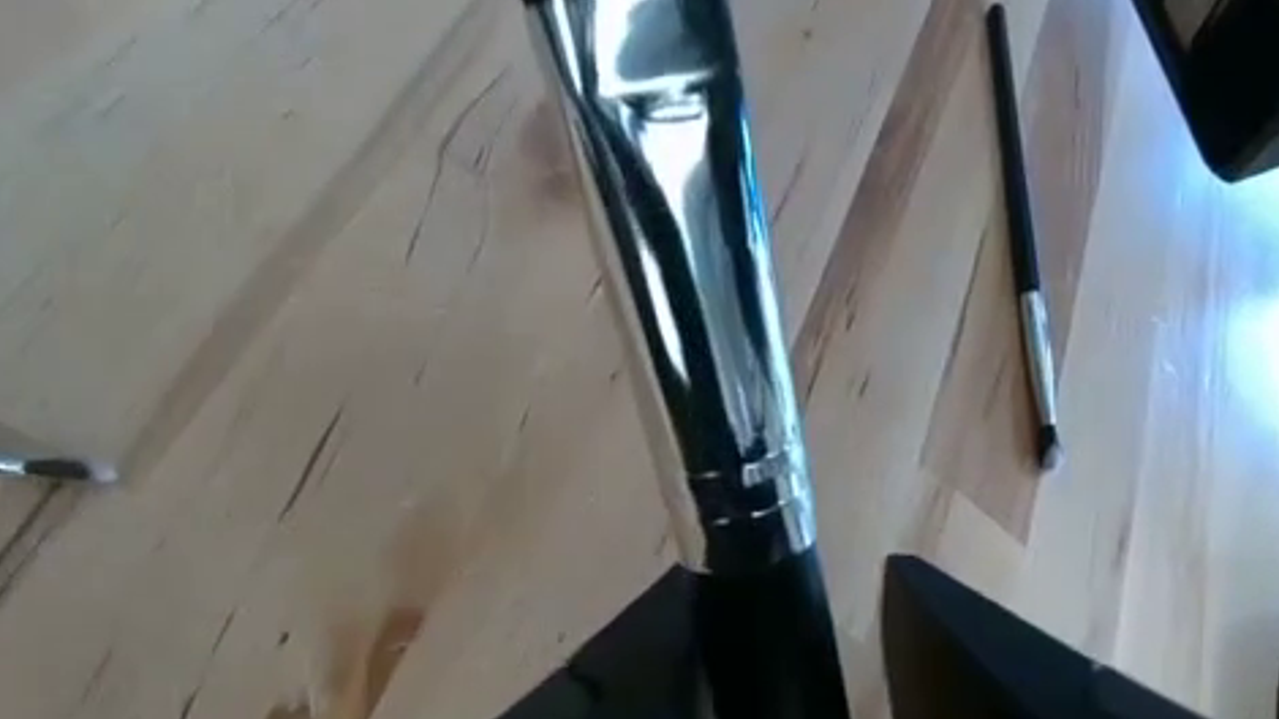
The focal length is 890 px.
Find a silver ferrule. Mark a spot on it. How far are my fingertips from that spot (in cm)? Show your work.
Where the fingertips would meet: at (814, 589), depth ≈ 10.9 cm
Silver ferrule: at (638, 42), depth ≈ 6.0 cm
Forward = object depth - fingertip depth = 6.0 - 10.9 = -4.9 cm
Right of the fingertips ≈ -1.7 cm
Down from the fingertips ≈ -4.6 cm
Total distance = √(forward² + right² + down²) = √((-4.9)² + (-1.7)² + (-4.6)²) = 6.9 cm
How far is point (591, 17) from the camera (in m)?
0.06
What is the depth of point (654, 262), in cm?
6.4
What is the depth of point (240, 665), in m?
0.12
